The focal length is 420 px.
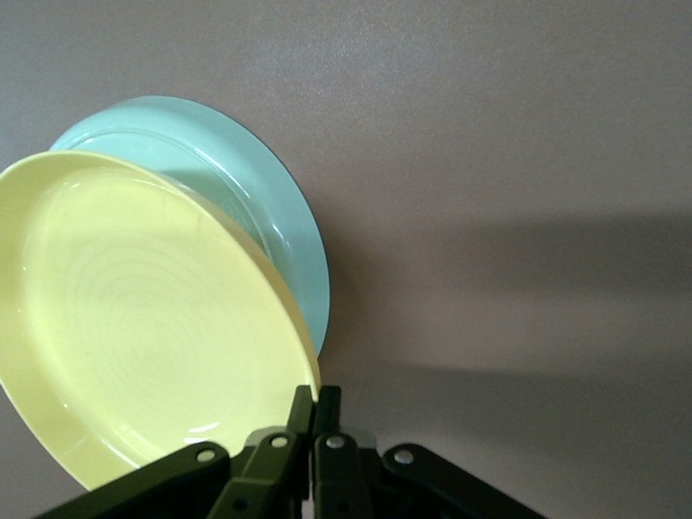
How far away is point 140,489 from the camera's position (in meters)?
0.098

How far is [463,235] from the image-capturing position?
6.83 inches

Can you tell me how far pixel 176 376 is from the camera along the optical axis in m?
0.193

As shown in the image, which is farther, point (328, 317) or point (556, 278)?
point (328, 317)

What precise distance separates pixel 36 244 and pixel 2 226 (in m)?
0.015

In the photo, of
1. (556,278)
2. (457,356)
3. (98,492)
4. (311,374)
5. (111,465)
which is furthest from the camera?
(111,465)

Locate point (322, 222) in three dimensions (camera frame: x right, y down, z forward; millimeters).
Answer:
(-12, -18, 190)

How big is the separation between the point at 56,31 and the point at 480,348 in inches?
10.08

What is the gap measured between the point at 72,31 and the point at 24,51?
0.035m

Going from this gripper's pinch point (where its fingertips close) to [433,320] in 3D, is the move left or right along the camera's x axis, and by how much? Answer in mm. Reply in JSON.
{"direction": "right", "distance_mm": 48}

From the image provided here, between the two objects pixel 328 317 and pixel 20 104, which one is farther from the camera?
pixel 20 104

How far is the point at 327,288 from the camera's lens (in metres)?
0.193

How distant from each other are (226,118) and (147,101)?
0.138 feet

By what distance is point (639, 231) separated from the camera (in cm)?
15.4

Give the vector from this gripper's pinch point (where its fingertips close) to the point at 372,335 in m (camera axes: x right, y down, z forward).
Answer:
(0.022, -0.025, 0.033)

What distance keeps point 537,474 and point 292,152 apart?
0.183m

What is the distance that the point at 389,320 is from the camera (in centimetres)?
19.2

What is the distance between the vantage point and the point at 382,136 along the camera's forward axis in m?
0.174

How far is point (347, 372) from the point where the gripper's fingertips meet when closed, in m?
0.043

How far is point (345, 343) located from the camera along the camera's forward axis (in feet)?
0.661

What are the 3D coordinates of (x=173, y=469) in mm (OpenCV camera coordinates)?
(-44, 53, 105)

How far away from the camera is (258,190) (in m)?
0.186

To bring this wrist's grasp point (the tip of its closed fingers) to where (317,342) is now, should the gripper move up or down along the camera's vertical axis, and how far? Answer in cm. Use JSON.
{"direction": "up", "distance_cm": 2.2}

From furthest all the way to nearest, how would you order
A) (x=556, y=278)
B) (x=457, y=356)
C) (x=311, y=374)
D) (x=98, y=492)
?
(x=457, y=356), (x=556, y=278), (x=311, y=374), (x=98, y=492)

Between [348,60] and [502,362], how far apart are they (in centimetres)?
14.4

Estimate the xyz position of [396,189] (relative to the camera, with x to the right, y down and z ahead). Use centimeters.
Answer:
(2.0, -3.0, 17.7)

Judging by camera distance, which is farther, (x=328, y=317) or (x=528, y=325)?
(x=328, y=317)
